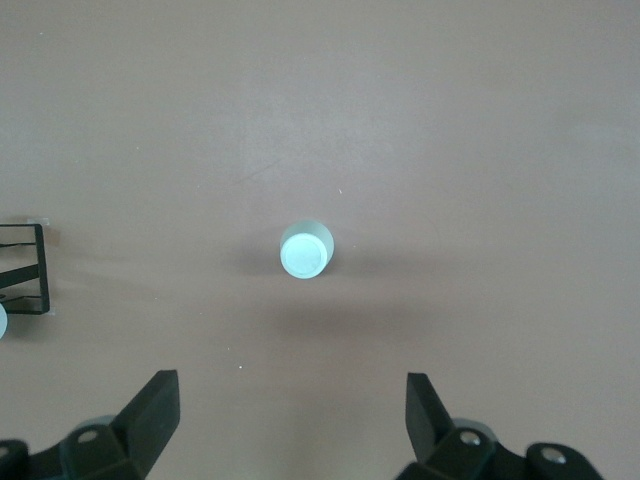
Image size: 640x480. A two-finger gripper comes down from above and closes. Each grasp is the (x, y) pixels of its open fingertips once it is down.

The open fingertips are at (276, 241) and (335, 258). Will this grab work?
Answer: Yes

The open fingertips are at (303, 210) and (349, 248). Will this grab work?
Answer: No

